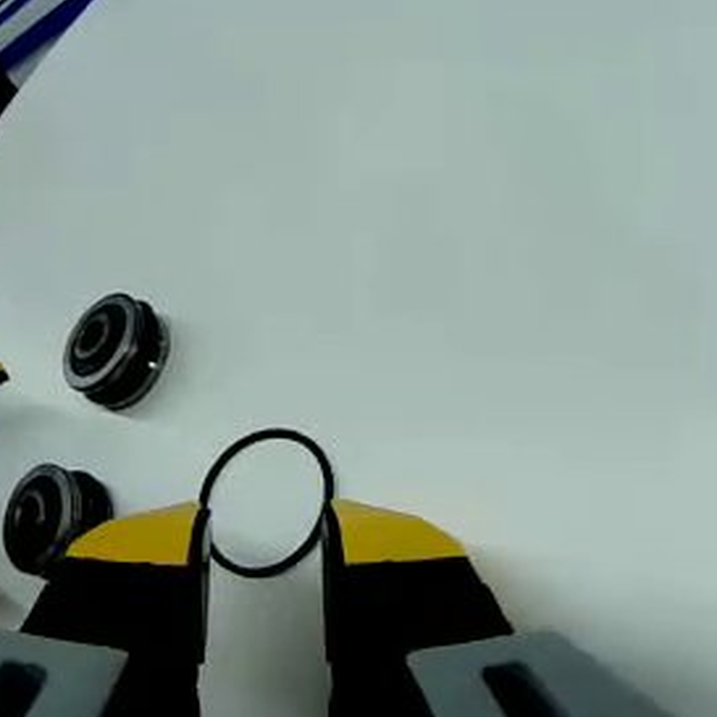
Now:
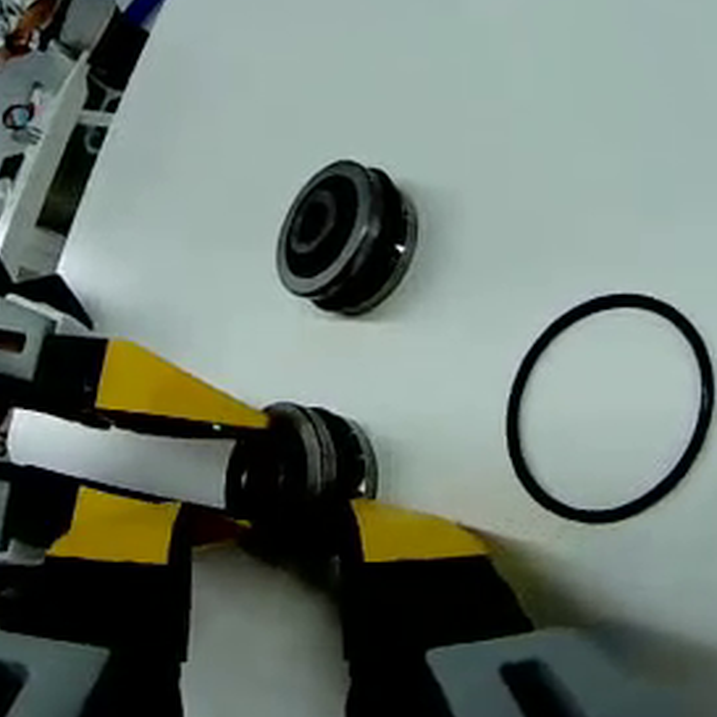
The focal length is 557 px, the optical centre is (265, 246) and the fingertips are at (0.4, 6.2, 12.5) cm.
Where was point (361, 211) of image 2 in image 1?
[126, 335]
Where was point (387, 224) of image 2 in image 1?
[143, 347]
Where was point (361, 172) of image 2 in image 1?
[132, 304]
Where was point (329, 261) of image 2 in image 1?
[98, 367]
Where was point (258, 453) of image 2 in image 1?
[30, 495]
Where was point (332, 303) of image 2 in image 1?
[96, 397]
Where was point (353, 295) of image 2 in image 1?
[112, 395]
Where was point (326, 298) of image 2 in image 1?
[93, 393]
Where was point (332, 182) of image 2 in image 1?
[110, 308]
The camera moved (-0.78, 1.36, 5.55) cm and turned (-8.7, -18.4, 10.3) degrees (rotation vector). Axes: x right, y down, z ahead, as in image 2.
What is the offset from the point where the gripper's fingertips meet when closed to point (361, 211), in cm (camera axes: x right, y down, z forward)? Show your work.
Same point in image 1: (126, 335)
Lens distortion: too large to triangulate
Estimated depth ~ 14.4 cm
Right of the camera = (x - centre x) * depth / focal length = (361 - 265) * 14.4 / 557 = 2.5 cm
Down from the camera = (y - centre y) * depth / focal length = (211 - 246) * 14.4 / 557 = -0.9 cm
Offset = (right, down, depth) - fingertips = (2.5, -0.9, 14.4) - (0.4, 6.2, 12.5) = (2.1, -7.1, 1.9) cm
If I closed now, would that point be between the fingertips? no
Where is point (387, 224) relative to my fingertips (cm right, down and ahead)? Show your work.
Same point in image 1: (143, 347)
Lens distortion: too large to triangulate
Estimated depth ~ 14.3 cm
Right of the camera = (x - centre x) * depth / focal length = (387 - 265) * 14.3 / 557 = 3.1 cm
Down from the camera = (y - centre y) * depth / focal length = (224 - 246) * 14.3 / 557 = -0.6 cm
Offset = (right, down, depth) - fingertips = (3.1, -0.6, 14.3) - (0.4, 6.2, 12.5) = (2.7, -6.8, 1.8) cm
If I closed now, would that point be between the fingertips? no
